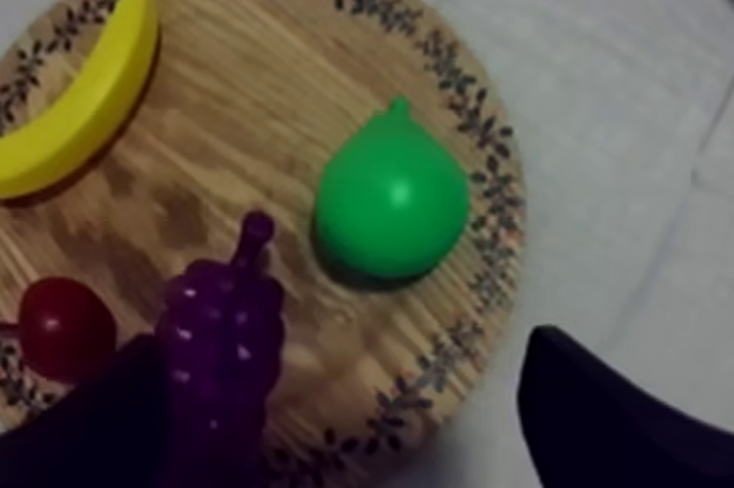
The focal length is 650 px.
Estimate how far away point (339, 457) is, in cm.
29.4
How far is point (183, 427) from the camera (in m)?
0.26
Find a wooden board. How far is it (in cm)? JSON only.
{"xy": [298, 35], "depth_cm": 35.8}
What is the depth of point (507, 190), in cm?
32.5
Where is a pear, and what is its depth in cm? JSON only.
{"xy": [391, 198], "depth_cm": 27.1}
